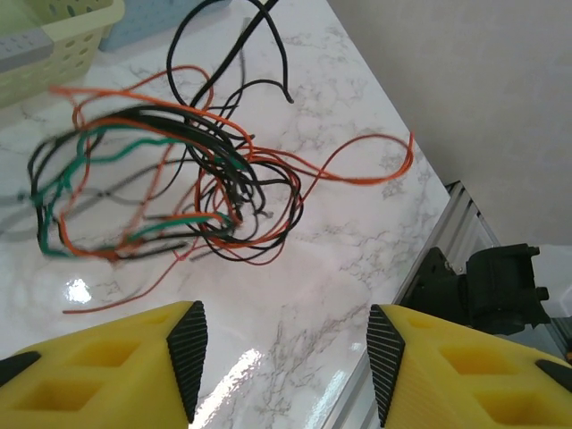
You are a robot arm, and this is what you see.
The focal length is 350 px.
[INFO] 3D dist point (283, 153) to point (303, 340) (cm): 20.6
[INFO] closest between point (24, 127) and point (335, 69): point (24, 127)
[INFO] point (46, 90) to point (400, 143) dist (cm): 49.5
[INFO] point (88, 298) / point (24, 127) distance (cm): 13.3
